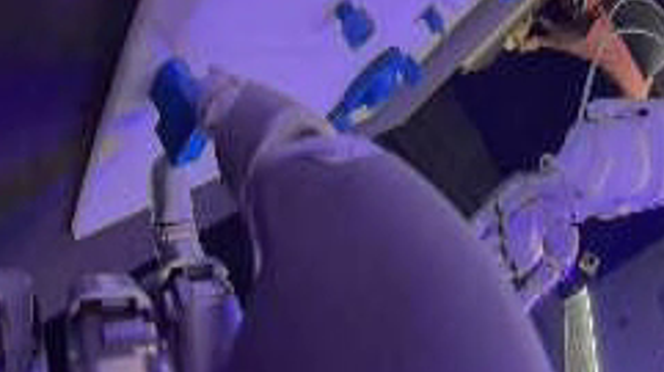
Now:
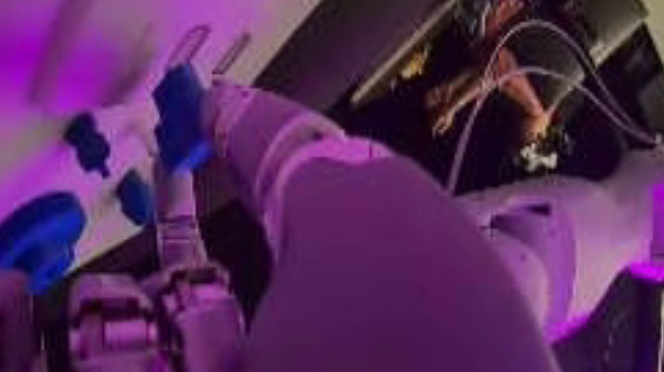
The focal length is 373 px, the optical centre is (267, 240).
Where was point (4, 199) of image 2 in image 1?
[391, 38]
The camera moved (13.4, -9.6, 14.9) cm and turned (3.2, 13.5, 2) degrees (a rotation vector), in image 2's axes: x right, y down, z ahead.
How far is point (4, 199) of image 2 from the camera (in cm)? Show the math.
In image 1: (391, 38)
Lens distortion: too large to triangulate
Depth ≈ 13.0 cm
